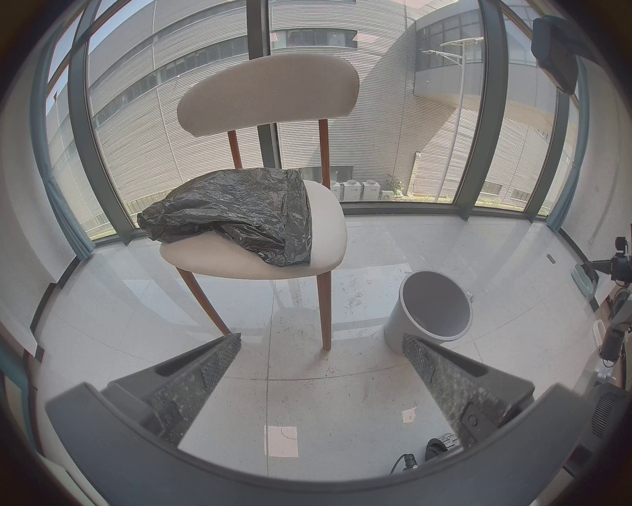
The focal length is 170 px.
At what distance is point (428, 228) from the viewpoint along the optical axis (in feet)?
3.584

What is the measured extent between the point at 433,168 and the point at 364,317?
1.154m

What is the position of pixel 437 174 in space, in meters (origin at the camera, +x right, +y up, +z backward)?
(0.914, 0.591, -1.040)

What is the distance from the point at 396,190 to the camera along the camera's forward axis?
1124mm

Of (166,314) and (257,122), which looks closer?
(257,122)

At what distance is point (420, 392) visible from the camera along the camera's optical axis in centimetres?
40.7

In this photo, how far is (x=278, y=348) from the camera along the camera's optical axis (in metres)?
0.544

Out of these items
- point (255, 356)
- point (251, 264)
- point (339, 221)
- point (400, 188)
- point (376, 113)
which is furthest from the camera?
point (400, 188)

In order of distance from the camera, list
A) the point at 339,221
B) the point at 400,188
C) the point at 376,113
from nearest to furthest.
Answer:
the point at 339,221 < the point at 376,113 < the point at 400,188

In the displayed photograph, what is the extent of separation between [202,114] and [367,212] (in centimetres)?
108.8

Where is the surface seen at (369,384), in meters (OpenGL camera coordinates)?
(0.170, -0.416, -0.448)

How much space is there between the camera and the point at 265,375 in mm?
473

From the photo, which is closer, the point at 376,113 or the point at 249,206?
the point at 249,206

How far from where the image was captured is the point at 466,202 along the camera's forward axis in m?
1.066

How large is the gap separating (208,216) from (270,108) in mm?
317

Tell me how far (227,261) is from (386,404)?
592 mm

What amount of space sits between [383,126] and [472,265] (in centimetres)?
99.6

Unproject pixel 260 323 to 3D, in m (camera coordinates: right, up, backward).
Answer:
(-0.213, -0.270, -0.616)

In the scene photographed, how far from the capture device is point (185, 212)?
0.250 metres

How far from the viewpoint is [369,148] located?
93.1cm

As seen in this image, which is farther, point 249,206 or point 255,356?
point 255,356

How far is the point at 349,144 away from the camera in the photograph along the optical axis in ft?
2.991

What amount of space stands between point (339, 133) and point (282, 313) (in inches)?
39.18
